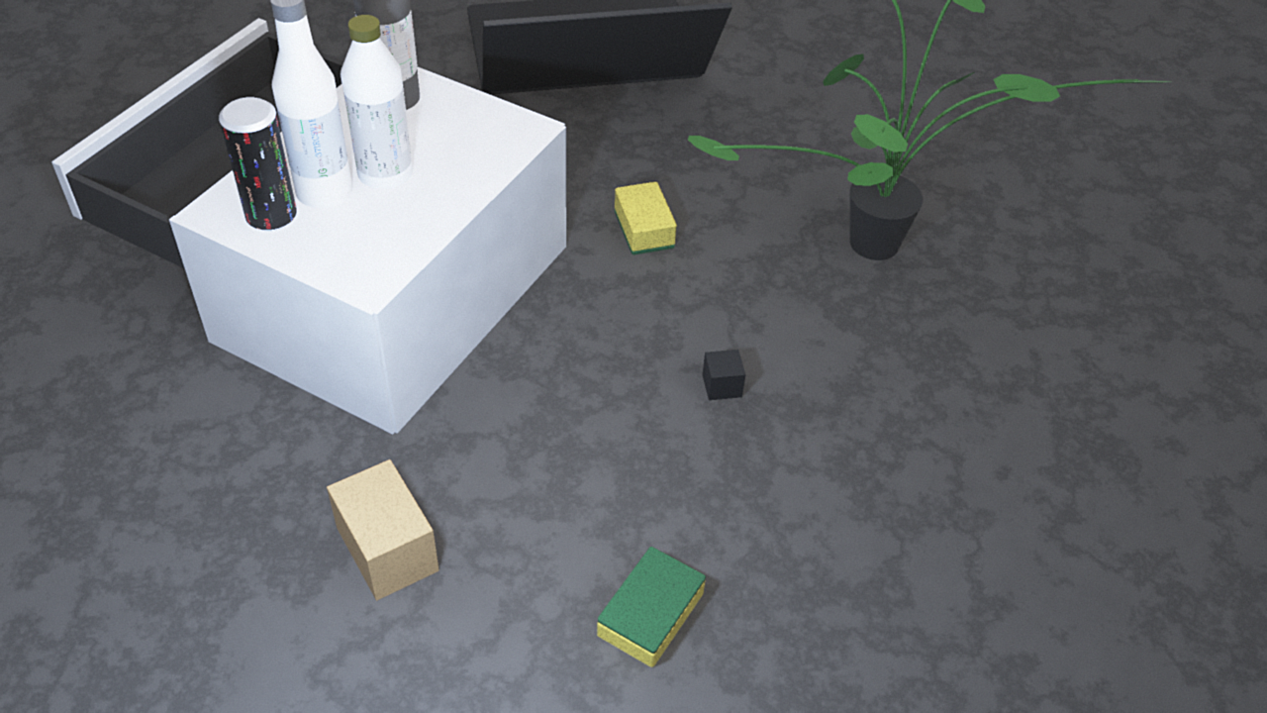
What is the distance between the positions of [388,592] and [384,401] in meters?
0.208

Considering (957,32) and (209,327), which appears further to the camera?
(957,32)

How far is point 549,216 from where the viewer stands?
1.457m

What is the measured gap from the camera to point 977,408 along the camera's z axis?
1.383 metres

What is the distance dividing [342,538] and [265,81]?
655 millimetres

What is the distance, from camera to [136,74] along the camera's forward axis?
5.716 ft

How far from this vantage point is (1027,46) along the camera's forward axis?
1876 millimetres

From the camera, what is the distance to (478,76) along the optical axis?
1.770m

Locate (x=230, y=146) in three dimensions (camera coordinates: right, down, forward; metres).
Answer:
(-0.389, -0.203, 1.184)

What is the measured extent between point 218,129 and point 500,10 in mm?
532

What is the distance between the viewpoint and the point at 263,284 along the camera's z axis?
125.8cm

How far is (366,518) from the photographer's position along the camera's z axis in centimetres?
116.7

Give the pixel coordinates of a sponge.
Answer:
(644, 218)

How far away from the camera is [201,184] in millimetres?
1439

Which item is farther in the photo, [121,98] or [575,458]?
[121,98]

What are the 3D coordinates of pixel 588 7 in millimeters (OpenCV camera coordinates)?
(-69, -535, 1880)

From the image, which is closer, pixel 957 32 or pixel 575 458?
pixel 575 458

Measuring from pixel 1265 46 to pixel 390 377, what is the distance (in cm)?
147.3
